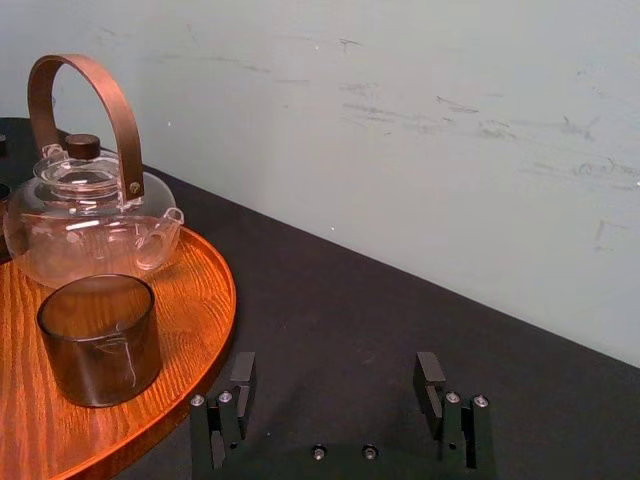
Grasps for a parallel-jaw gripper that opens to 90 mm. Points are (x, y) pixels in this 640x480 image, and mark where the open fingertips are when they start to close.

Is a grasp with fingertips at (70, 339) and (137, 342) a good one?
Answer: No

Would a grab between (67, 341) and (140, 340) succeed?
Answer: No

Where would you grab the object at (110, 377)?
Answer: [[24, 360], [173, 323]]

